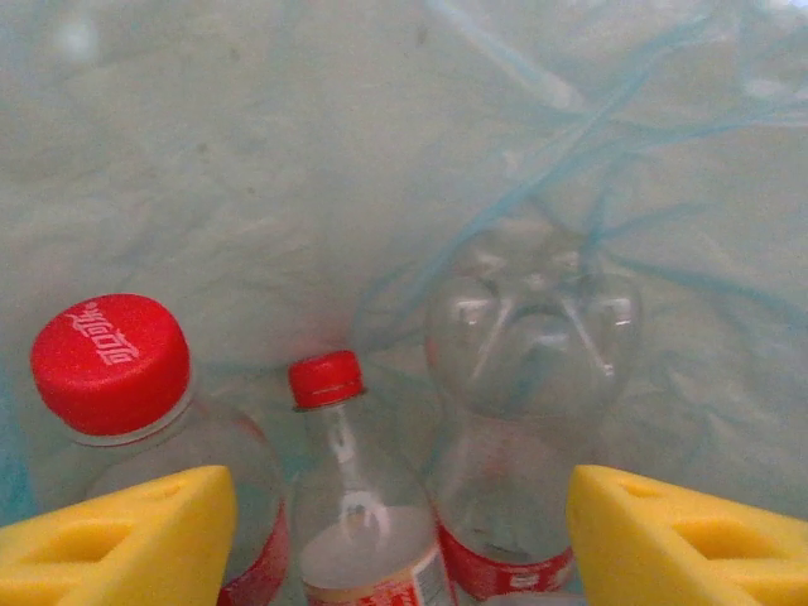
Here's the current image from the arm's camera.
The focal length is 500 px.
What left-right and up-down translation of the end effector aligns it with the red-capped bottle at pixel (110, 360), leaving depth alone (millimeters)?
left by 59 mm and up by 18 mm
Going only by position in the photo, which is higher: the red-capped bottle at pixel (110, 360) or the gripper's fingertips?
the red-capped bottle at pixel (110, 360)
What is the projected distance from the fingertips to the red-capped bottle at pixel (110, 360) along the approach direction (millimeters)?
17 mm
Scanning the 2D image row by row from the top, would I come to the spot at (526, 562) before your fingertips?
no
